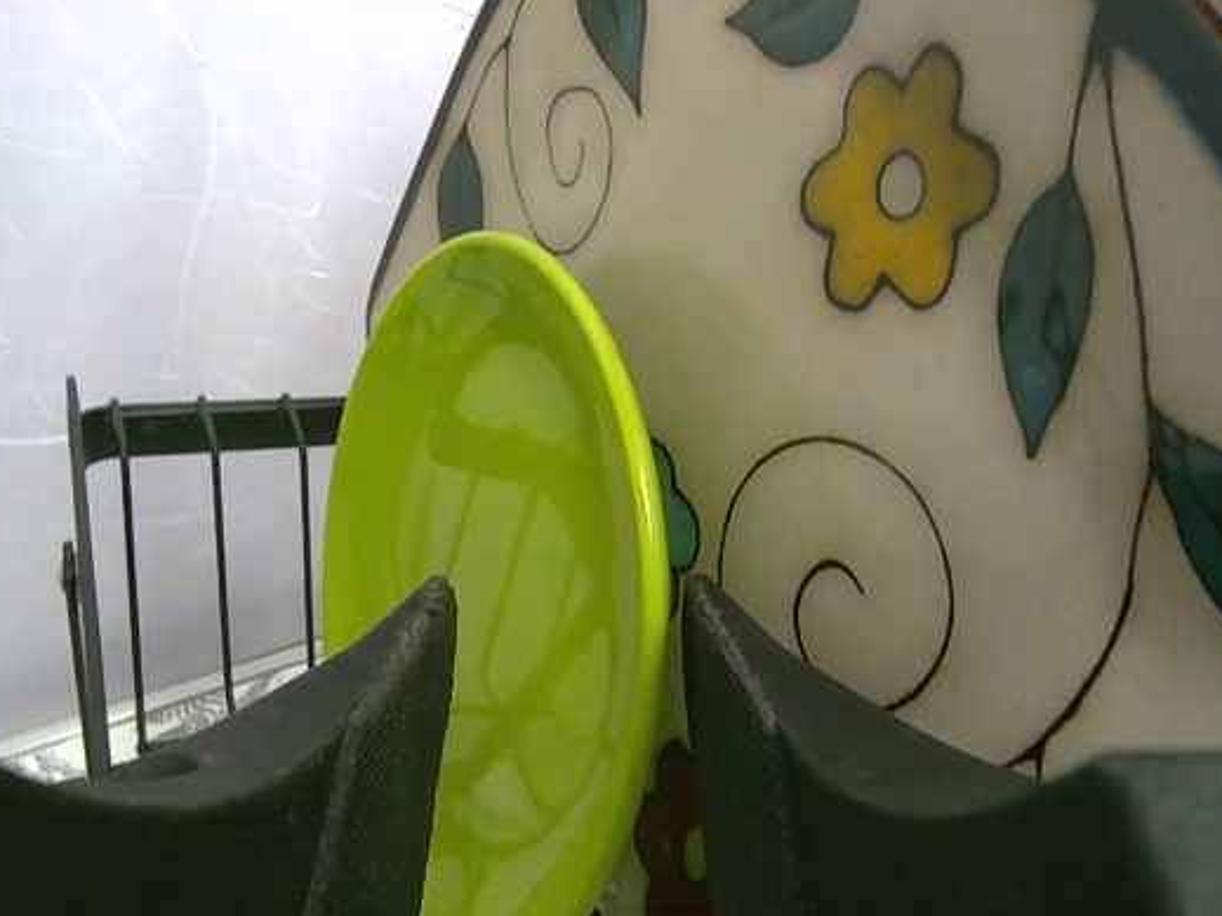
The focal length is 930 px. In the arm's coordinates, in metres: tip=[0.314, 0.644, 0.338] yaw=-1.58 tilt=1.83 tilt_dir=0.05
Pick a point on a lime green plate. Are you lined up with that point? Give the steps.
Lime green plate: pixel (493, 460)
Going straight down, the gripper lands at: (497, 830)
Gap right in the picture ≈ -0.015 m
Gap up in the picture ≈ 0.057 m
Picture right, in the arm's axes = (cos(yaw), sin(yaw)) = (cos(-1.58), sin(-1.58)) = (-0.009, -1.000)
Picture up, in the arm's axes = (-sin(yaw), cos(yaw)) = (1.000, -0.009)
Move = gap right × picture right + gap up × picture up = -0.015 × (-0.009, -1.000) + 0.057 × (1.000, -0.009) = (0.057, 0.014) m
New position = tip + move = (0.314, 0.644) + (0.057, 0.014) = (0.371, 0.658) m
Distance to move = √(0.057² + 0.014²) = 0.059 m
Lined up (within 0.02 m)? 0.059 ≥ 0.02, so no
